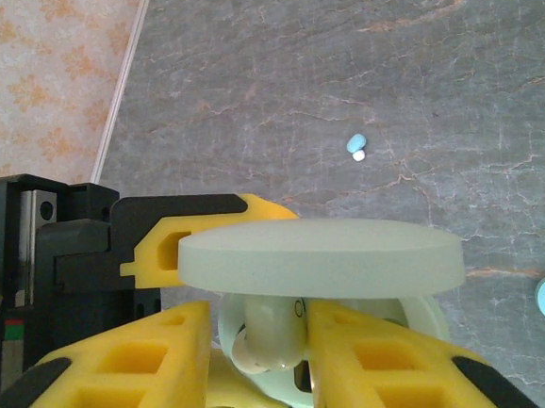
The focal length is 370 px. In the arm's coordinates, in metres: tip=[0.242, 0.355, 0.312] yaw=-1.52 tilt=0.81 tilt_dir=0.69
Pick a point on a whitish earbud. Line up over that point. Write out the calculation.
Whitish earbud: pixel (271, 344)
Where the gripper would land: (258, 317)
Error right in the picture ≈ 0.007 m
Error up in the picture ≈ -0.004 m
Picture right, in the arm's axes = (cos(yaw), sin(yaw)) = (cos(-1.52), sin(-1.52)) = (0.051, -0.999)
Picture up, in the arm's axes = (-sin(yaw), cos(yaw)) = (0.999, 0.051)
Move = error right × picture right + error up × picture up = 0.007 × (0.051, -0.999) + (-0.004) × (0.999, 0.051) = (-0.004, -0.007) m
New position = tip + move = (0.242, 0.355) + (-0.004, -0.007) = (0.238, 0.348) m
Distance to move = √((-0.004)² + (-0.007)²) = 0.008 m
Already lined up (within 0.02 m)? 0.008 < 0.02, so yes
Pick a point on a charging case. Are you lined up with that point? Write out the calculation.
Charging case: pixel (425, 318)
Where the gripper would land: (258, 317)
Error right in the picture ≈ 0.037 m
Error up in the picture ≈ 0.000 m
Picture right, in the arm's axes = (cos(yaw), sin(yaw)) = (cos(-1.52), sin(-1.52)) = (0.051, -0.999)
Picture up, in the arm's axes = (-sin(yaw), cos(yaw)) = (0.999, 0.051)
Move = error right × picture right + error up × picture up = 0.037 × (0.051, -0.999) + 0.000 × (0.999, 0.051) = (0.002, -0.037) m
New position = tip + move = (0.242, 0.355) + (0.002, -0.037) = (0.244, 0.318) m
Distance to move = √(0.002² + (-0.037)²) = 0.037 m
Lined up (within 0.02 m)? 0.037 ≥ 0.02, so no
